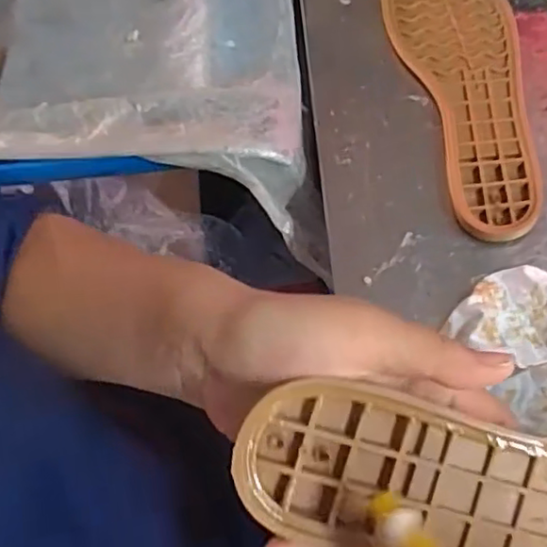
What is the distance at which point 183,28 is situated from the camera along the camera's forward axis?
1.604 feet

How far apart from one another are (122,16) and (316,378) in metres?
0.399

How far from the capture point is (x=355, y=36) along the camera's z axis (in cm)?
45.6

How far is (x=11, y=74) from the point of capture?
498mm

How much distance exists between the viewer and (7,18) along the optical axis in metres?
0.526

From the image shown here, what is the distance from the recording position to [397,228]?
38.7cm

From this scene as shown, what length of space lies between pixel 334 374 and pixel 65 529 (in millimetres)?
140

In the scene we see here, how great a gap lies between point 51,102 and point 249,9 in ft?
0.503

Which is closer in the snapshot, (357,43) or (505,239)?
(505,239)

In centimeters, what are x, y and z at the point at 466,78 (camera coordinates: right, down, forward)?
(13.6, -13.5, 41.4)

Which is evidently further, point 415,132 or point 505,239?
point 415,132

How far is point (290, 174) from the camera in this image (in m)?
0.435

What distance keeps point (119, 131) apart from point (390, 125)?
7.00 inches

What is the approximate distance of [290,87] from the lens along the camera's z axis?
17.45 inches

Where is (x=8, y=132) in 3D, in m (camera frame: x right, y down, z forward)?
(-0.163, -0.090, 0.458)

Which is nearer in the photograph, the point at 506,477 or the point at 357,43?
the point at 506,477

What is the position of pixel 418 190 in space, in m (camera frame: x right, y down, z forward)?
(0.097, -0.054, 0.392)

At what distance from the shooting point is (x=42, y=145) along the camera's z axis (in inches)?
17.44

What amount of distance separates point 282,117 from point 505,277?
0.186 m

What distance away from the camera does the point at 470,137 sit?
396 mm

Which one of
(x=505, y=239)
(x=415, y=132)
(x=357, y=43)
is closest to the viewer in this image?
(x=505, y=239)

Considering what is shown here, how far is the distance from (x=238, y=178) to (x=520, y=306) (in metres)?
0.205

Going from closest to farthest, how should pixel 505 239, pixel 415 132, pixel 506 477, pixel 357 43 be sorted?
1. pixel 506 477
2. pixel 505 239
3. pixel 415 132
4. pixel 357 43
